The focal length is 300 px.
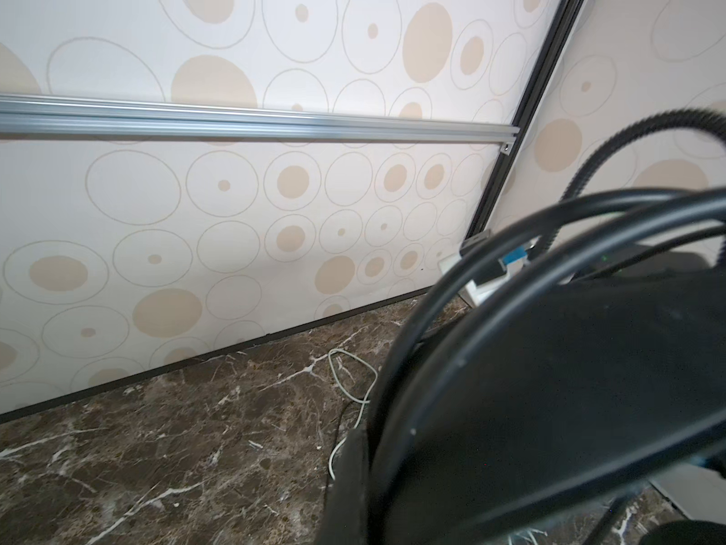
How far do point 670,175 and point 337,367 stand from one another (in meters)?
0.706

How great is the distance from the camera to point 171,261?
0.516 meters

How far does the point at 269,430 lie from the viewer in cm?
53.0

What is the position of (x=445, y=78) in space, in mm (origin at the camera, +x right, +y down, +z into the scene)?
(156, -340, 566)

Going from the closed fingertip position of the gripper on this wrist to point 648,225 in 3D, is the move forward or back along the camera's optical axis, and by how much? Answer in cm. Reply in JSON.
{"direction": "back", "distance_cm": 4.1}

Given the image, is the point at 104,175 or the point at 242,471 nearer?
the point at 104,175

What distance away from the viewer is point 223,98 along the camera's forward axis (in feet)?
1.374

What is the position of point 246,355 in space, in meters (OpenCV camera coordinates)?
(-0.239, 0.159, 0.635)

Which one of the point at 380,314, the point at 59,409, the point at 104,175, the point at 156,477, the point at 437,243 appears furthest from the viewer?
the point at 437,243

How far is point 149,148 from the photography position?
413 mm

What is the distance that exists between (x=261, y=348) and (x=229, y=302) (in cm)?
11.2

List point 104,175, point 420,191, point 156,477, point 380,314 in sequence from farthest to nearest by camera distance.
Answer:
point 380,314 → point 420,191 → point 156,477 → point 104,175

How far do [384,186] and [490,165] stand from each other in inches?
12.74

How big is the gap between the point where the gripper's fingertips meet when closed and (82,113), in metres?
0.443

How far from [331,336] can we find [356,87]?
1.557ft

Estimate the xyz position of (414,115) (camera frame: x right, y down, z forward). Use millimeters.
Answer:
(98, -281, 578)

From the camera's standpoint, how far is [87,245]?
443 millimetres

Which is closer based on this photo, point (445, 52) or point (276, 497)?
point (276, 497)

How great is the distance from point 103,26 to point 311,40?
232 millimetres

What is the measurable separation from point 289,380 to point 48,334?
37.5cm

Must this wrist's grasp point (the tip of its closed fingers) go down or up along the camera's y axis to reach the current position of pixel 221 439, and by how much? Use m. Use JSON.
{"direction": "down", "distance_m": 0.205}

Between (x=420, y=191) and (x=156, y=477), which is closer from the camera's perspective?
(x=156, y=477)

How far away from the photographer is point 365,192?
631mm

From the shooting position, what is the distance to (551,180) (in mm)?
692

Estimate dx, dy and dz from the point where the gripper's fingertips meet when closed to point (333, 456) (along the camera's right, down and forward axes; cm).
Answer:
(-5.2, 24.0, 42.2)

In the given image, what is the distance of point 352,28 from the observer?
0.444m

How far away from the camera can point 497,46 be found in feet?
1.904
